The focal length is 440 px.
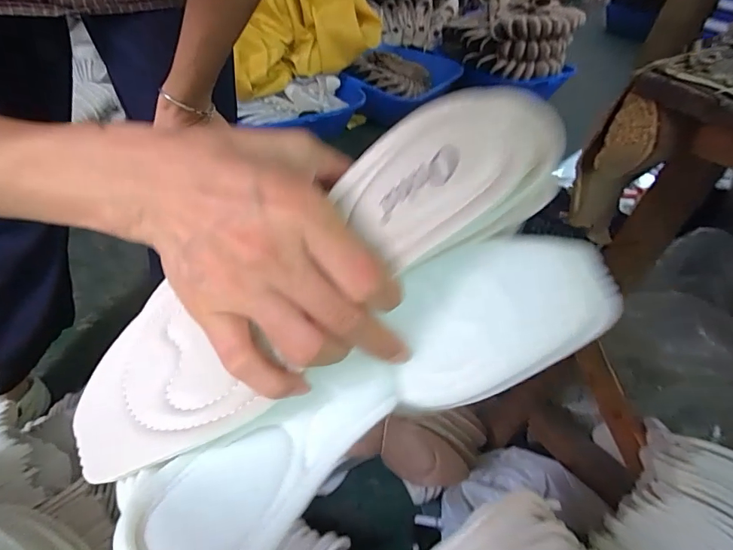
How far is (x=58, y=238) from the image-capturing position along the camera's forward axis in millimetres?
637

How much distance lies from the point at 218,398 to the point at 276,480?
41 mm

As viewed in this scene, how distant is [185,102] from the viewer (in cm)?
44.1

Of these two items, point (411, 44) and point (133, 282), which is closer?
point (133, 282)

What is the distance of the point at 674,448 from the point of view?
448 mm

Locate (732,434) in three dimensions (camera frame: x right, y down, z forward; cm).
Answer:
(47.9, 21.1, 62.0)

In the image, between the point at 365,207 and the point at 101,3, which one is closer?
the point at 365,207

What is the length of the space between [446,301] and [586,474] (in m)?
0.569

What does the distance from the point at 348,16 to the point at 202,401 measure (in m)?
1.692

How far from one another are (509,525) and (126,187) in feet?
1.281

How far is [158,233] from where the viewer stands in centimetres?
19.4

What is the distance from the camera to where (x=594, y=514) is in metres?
0.621

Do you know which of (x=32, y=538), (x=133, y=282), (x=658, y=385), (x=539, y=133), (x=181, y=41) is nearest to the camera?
(x=539, y=133)

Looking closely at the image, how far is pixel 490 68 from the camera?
1.984 meters

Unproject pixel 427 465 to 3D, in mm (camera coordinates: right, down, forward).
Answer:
(83, 271, 630)

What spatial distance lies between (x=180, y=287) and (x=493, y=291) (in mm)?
142

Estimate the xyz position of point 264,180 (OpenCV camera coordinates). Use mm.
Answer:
(-42, -38, 176)

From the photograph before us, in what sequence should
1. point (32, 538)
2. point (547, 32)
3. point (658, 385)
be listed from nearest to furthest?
point (32, 538) → point (658, 385) → point (547, 32)

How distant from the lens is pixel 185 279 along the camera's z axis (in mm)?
183

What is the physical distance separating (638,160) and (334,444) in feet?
0.874

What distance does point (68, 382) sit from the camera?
858 mm

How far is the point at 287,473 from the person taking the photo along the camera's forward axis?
0.598ft

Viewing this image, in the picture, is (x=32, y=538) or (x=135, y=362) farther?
(x=32, y=538)
